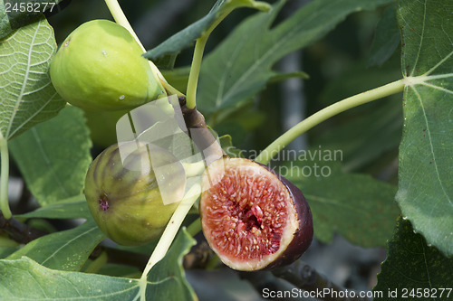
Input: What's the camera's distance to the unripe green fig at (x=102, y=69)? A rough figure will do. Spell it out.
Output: Two hundred eighty-five millimetres
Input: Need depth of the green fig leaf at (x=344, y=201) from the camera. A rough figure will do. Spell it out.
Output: Four hundred forty-three millimetres
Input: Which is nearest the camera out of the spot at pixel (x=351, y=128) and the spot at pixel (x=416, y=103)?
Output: The spot at pixel (x=416, y=103)
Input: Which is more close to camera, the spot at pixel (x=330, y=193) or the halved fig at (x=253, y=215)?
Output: The halved fig at (x=253, y=215)
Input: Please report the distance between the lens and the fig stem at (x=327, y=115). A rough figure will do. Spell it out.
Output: Three hundred twenty millimetres
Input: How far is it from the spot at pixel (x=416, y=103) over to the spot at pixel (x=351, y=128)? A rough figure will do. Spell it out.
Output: Two hundred seventy-seven millimetres
